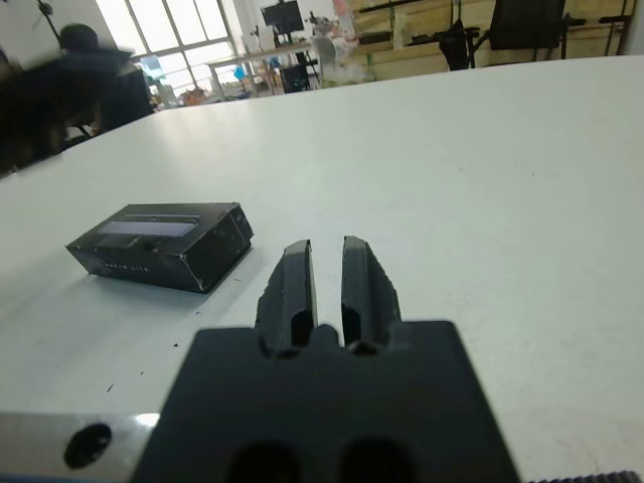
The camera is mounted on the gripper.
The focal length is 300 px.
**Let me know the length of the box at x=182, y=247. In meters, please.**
0.127

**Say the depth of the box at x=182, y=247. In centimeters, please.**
16.6

